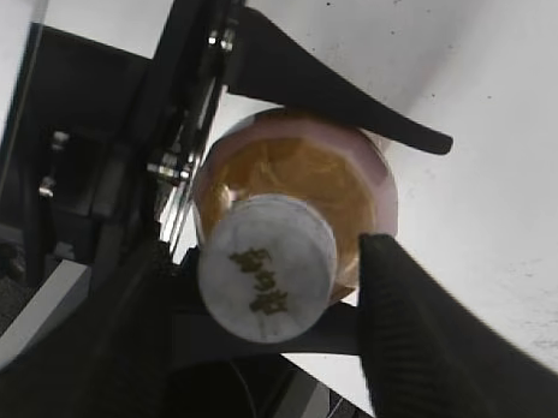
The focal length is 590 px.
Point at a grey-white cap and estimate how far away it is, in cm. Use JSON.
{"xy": [269, 256], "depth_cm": 11.9}
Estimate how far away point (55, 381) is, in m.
0.071
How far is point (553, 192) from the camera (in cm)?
31.9
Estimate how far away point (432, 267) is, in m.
0.335
